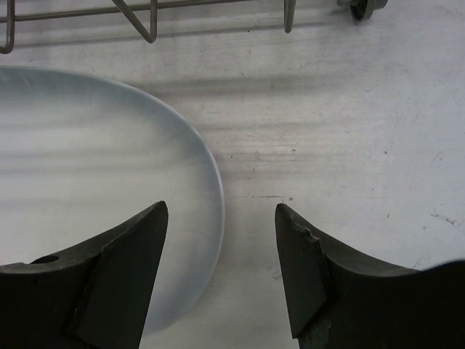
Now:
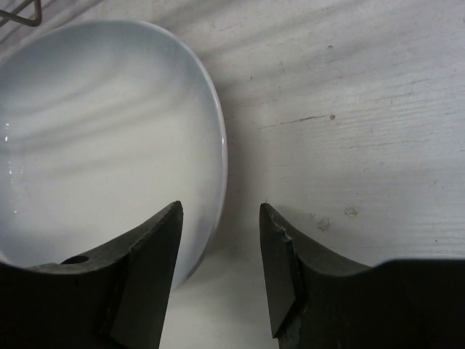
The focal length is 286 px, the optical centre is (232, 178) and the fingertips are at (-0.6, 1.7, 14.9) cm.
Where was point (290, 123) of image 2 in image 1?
[259, 197]
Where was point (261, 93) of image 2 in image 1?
[239, 170]
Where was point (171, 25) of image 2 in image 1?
[159, 93]
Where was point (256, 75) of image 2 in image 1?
[236, 155]
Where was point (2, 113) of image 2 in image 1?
out of view
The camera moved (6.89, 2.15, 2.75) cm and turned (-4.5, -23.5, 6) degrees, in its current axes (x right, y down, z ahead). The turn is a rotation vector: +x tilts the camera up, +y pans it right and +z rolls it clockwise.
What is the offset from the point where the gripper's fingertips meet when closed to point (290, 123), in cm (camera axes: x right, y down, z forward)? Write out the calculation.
In image 1: (259, 197)
Lens distortion: small
Corrected for the turn = (259, 197) rotated by (4.5, 23.5, -6) degrees = (390, 165)
Disparity in x = 390 - 290 = 100 px
Pixels from centre = 390 - 232 = 158 px
Depth = (focal length * move right - pixels from centre * move ahead) / disparity = (286 * 6.89 - 158 * 2.75) / 100 = (1970.54 - 434.5) / 100 = 1536.04 / 100 = 15.4 cm
Right of the camera = (x - centre x) * depth / focal length = (290 - 232) * 15.4 / 286 = 3.1 cm
Down from the camera = (y - centre y) * depth / focal length = (123 - 178) * 15.4 / 286 = -3.0 cm
Offset = (right, down, depth) - fingertips = (3.1, -3.0, 15.4) - (-0.6, 1.7, 14.9) = (3.7, -4.7, 0.5) cm
Would closing now pinch that exact spot? no
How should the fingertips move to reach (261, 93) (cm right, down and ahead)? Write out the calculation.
In image 1: (239, 170)
Lens distortion: small
Corrected for the turn = (239, 170) rotated by (4.5, 23.5, -6) degrees = (363, 138)
Disparity in x = 363 - 261 = 102 px
Pixels from centre = 363 - 232 = 131 px
Depth = (focal length * move right - pixels from centre * move ahead) / disparity = (286 * 6.89 - 131 * 2.75) / 102 = (1970.54 - 360.25) / 102 = 1610.29 / 102 = 15.8 cm
Right of the camera = (x - centre x) * depth / focal length = (261 - 232) * 15.8 / 286 = 1.6 cm
Down from the camera = (y - centre y) * depth / focal length = (93 - 178) * 15.8 / 286 = -4.7 cm
Offset = (right, down, depth) - fingertips = (1.6, -4.7, 15.8) - (-0.6, 1.7, 14.9) = (2.2, -6.4, 0.9) cm
Would closing now pinch that exact spot? no
